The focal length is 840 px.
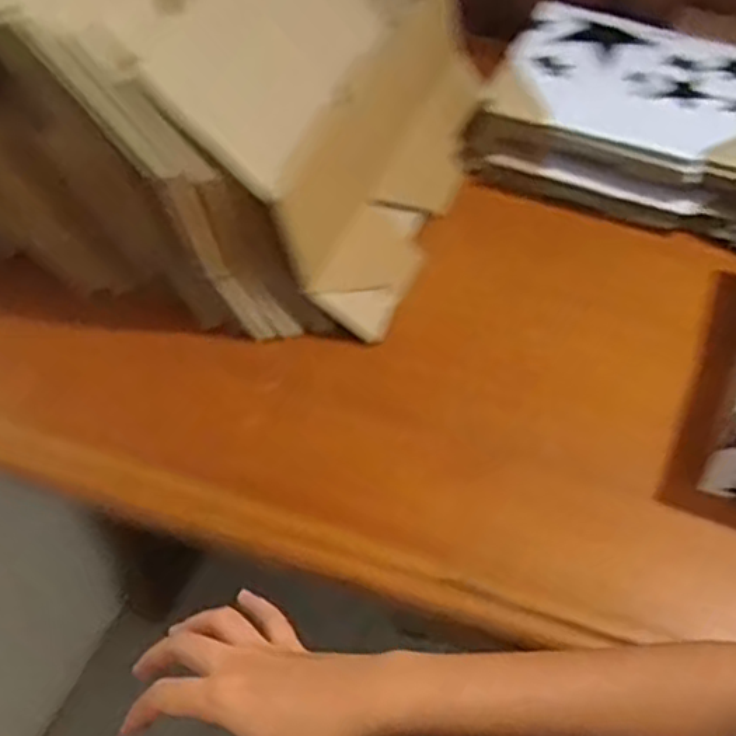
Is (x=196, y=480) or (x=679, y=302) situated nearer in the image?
(x=196, y=480)

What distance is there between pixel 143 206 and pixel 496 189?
390 mm

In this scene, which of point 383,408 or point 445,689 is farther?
point 383,408

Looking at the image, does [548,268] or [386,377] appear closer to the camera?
[386,377]

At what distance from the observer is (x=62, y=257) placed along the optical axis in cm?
82.6

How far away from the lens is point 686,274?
0.88 meters

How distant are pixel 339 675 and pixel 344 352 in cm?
39.5

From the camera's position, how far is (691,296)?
86.1 centimetres

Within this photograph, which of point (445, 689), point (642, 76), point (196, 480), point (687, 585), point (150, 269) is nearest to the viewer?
point (445, 689)

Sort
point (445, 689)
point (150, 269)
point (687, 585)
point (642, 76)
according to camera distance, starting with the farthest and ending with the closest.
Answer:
point (642, 76)
point (150, 269)
point (687, 585)
point (445, 689)

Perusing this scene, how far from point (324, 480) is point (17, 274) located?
37.6cm

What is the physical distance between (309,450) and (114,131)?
11.38 inches

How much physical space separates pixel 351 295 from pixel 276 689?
0.45 meters

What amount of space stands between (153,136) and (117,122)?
2.7 cm

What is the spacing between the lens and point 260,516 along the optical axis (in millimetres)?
695

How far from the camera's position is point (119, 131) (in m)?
0.68

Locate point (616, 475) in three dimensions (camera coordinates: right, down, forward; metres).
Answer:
(0.214, 0.093, 0.710)

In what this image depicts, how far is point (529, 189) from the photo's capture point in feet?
3.08

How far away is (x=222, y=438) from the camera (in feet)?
2.41

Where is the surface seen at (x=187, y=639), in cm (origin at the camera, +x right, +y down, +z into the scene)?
(-9.8, 14.8, 45.4)

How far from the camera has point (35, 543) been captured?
1250mm

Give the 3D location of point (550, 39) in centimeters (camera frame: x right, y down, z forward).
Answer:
(20.6, -36.6, 97.9)

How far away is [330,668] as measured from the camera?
425 millimetres
